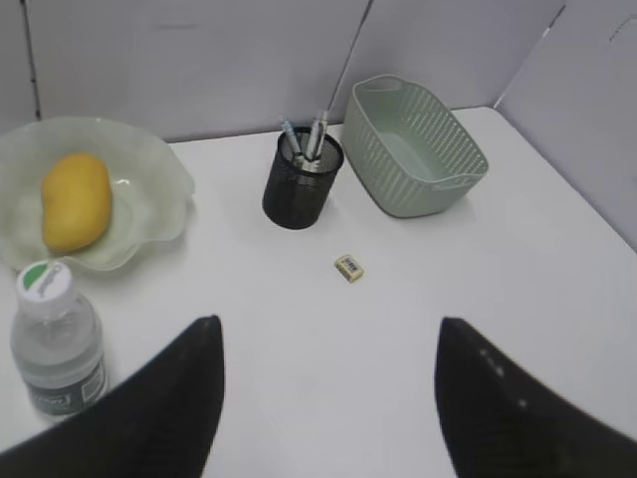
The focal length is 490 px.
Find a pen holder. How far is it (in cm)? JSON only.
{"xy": [295, 194], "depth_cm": 57.3}
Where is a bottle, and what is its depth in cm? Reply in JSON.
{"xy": [56, 333], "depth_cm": 33.4}
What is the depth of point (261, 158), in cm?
68.4
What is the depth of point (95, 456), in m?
0.065
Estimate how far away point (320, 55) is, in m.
0.664
